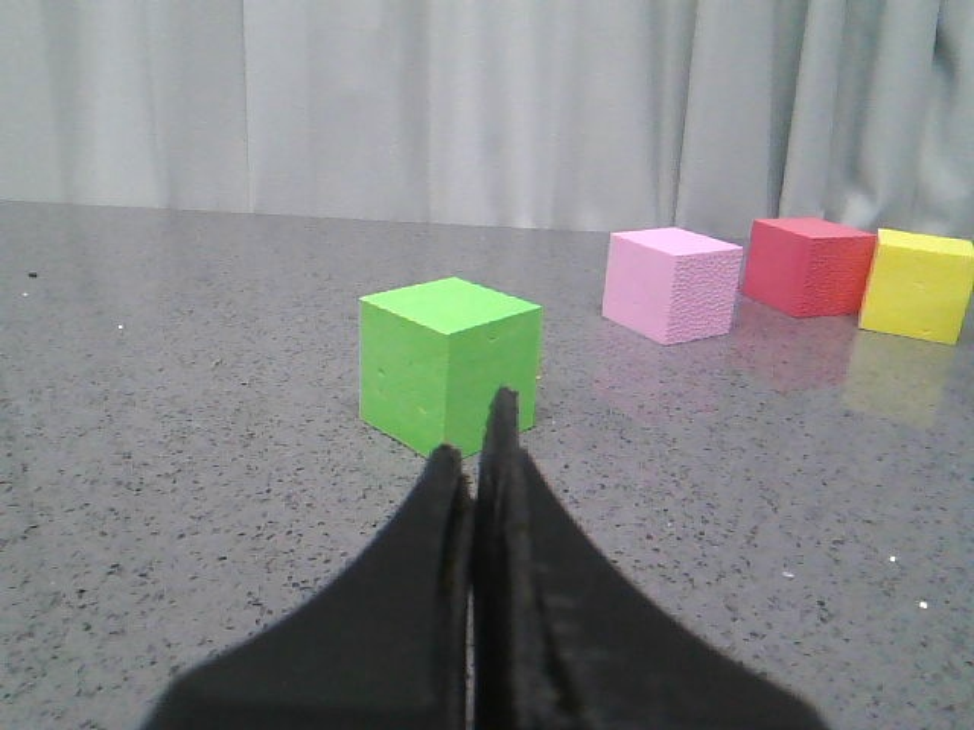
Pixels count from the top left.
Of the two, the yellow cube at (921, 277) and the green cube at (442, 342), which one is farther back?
The yellow cube.
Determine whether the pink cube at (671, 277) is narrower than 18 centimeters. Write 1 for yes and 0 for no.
1
